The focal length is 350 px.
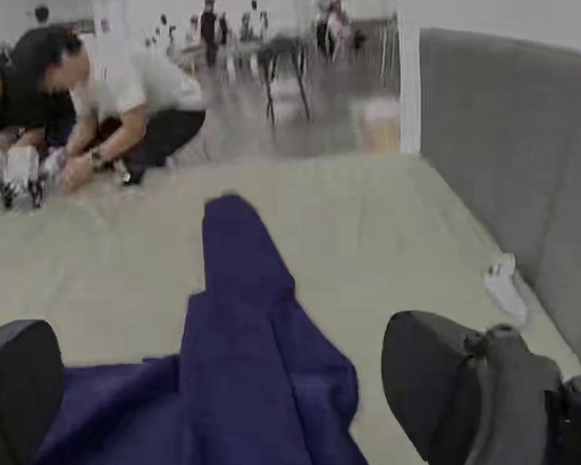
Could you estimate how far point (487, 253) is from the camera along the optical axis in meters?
0.662

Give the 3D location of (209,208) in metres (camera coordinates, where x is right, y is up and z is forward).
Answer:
(-0.216, 0.062, 0.913)

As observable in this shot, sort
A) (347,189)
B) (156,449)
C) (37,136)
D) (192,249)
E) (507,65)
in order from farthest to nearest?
(37,136), (347,189), (192,249), (507,65), (156,449)

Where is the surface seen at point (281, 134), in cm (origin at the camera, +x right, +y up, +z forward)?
(-7.9, 93.4, 325.1)

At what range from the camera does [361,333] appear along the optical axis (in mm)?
557

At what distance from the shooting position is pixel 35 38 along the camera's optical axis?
84.6cm

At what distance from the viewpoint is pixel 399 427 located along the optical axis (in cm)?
41.0

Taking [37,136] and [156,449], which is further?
[37,136]

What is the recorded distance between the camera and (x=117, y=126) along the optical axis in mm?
1181

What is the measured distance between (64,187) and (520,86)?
4.267 ft

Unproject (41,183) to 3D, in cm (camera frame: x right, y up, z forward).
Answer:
(-84.3, 13.6, 97.4)

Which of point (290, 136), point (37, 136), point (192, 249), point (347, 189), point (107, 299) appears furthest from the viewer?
point (290, 136)

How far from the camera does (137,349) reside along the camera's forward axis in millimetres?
521

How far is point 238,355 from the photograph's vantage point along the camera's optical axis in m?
0.499

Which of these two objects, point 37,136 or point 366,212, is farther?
point 37,136

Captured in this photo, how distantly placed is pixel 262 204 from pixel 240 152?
7.093ft

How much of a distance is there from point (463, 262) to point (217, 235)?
0.540m

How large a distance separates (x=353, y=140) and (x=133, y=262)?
2559 mm

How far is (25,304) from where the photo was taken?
57.8cm

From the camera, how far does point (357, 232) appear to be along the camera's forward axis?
80.8 cm

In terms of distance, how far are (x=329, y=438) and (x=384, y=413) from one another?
0.083 metres

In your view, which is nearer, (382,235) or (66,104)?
(382,235)

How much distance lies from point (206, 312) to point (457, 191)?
2.004ft
